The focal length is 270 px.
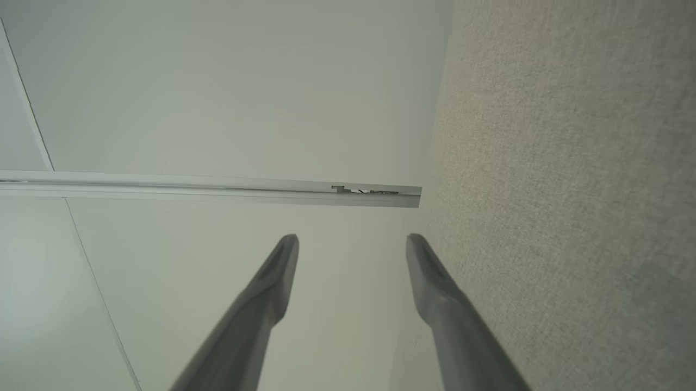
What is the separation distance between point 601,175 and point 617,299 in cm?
6.1

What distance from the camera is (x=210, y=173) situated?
2.328 ft

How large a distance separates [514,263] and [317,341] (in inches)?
34.37

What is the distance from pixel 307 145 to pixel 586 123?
0.62 meters

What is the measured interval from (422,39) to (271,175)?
49.2 centimetres

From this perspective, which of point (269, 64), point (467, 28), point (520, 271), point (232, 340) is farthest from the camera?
point (269, 64)

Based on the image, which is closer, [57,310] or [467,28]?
[467,28]

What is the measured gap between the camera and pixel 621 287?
0.395 ft

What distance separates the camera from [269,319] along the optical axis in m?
0.08

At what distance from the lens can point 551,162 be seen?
0.16m

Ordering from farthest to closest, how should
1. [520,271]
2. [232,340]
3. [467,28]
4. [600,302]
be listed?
[467,28] > [520,271] > [600,302] > [232,340]

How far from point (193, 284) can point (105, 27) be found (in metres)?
0.69

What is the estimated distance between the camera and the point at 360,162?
719mm

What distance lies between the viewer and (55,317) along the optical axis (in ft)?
2.70

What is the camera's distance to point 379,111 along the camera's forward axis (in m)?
0.67

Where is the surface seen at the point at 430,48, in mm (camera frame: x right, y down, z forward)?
(193, -393, 621)

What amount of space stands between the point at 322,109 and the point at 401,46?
232 mm

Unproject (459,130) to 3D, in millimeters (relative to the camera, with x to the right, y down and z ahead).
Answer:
(123, -95, 294)

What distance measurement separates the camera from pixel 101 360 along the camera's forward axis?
2.977 feet

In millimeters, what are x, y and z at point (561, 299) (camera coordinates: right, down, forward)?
(123, 48, 151)

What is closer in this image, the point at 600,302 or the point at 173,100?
the point at 600,302

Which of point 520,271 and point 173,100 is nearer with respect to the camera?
point 520,271

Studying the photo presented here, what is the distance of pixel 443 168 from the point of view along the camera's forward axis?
337 millimetres
